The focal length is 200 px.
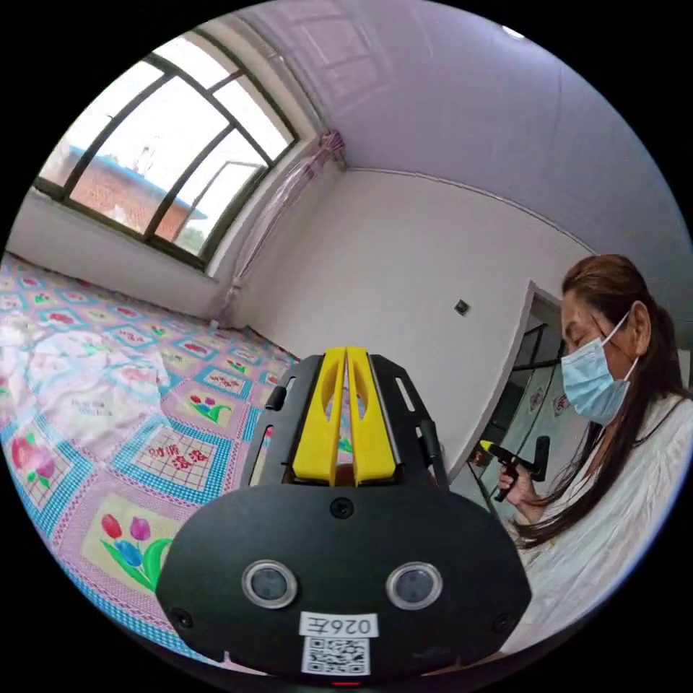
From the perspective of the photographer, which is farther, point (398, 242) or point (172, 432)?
point (398, 242)

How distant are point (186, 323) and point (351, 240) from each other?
5.286 feet

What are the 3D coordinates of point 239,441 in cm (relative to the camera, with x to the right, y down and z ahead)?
(-36.4, 28.9, 58.3)

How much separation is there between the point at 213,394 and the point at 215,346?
62.5 cm

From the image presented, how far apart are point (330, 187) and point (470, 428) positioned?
2.874m

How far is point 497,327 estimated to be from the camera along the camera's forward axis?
1.347 m

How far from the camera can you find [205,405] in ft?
2.051

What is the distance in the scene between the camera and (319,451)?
0.226 ft

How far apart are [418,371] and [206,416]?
4.581ft

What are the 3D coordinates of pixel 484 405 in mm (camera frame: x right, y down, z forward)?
(1055, 396, 1345)

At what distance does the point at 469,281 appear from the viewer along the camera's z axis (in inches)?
56.48

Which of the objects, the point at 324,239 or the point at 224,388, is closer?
the point at 224,388

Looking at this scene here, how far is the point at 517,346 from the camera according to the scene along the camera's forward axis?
1.280m

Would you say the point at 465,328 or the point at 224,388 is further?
the point at 465,328

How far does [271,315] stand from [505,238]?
2.373m

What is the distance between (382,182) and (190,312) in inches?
92.04

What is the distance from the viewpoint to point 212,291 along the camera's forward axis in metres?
1.536

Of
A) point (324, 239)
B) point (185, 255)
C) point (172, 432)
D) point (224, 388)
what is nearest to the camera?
point (172, 432)

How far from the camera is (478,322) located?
1.399m

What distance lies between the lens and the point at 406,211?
164.8 centimetres

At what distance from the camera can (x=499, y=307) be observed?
1.348 metres

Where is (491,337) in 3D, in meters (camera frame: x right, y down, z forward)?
(1.122, -0.131, 1.361)

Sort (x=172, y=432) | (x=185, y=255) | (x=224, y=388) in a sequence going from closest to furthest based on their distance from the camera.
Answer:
(x=172, y=432), (x=224, y=388), (x=185, y=255)
